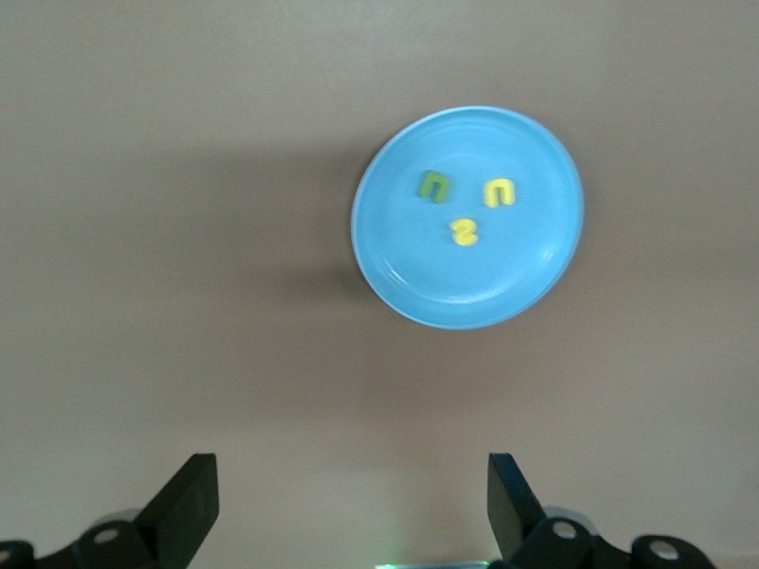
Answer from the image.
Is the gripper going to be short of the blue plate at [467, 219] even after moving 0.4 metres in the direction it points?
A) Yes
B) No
B
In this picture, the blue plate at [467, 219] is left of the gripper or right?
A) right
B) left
A
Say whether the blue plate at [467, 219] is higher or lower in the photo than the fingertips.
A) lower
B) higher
B
